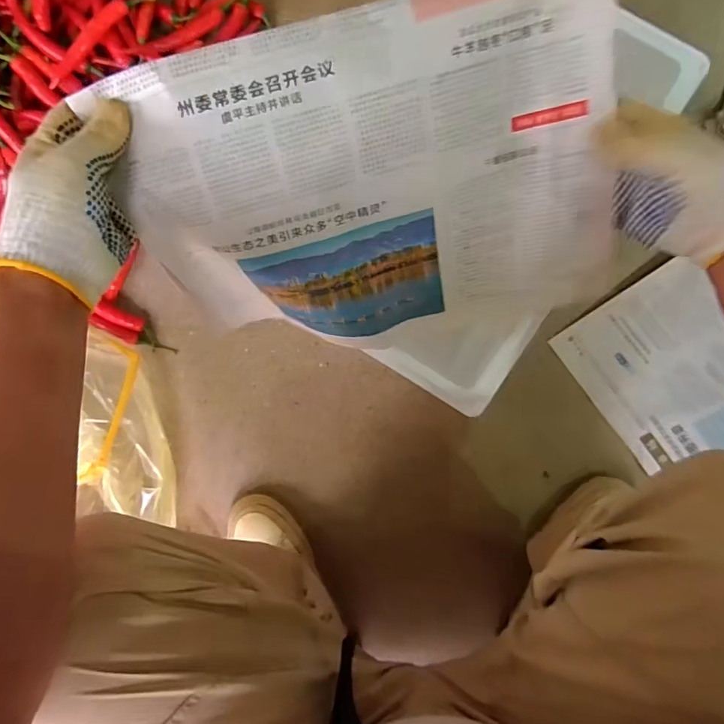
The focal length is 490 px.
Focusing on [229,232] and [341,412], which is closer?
[229,232]

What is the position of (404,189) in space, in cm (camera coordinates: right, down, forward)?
(3.1, -13.5, 37.2)

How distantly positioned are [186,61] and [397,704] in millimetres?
529

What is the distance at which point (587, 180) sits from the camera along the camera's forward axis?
386 mm

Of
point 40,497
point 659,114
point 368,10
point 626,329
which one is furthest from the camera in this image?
point 626,329

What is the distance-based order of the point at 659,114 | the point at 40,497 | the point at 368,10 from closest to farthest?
the point at 40,497, the point at 368,10, the point at 659,114

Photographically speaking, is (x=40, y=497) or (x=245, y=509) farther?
(x=245, y=509)

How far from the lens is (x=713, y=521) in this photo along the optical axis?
0.913 feet

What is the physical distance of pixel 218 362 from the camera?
0.64 m

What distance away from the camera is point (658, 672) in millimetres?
291

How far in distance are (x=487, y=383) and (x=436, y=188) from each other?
204 mm

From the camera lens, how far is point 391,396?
0.64 metres

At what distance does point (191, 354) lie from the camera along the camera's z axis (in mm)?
636

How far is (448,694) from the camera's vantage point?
1.511 ft

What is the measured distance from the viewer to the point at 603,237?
0.42 meters

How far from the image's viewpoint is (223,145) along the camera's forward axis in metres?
0.33

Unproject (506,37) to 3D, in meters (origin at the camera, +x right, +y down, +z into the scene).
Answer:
(0.102, -0.232, 0.336)

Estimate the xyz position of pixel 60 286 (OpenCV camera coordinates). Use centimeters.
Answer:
(-18.8, -4.7, 28.6)

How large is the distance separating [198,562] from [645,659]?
282 millimetres

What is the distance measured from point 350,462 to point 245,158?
1.421 ft

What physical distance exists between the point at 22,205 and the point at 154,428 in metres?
0.38

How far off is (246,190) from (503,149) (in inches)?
8.00

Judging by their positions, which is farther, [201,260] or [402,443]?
[402,443]
